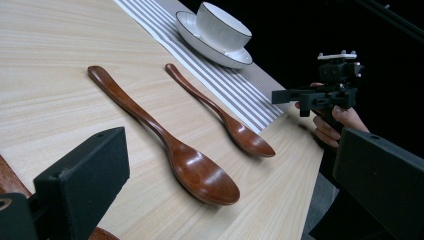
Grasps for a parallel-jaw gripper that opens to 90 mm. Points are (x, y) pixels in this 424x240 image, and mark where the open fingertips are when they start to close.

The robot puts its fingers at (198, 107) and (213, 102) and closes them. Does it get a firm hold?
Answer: Yes

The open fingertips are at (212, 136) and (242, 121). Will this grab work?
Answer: Yes

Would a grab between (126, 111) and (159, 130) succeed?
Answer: No

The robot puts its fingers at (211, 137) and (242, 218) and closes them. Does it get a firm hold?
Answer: No

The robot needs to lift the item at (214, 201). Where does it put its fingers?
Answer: [[130, 134], [174, 130]]

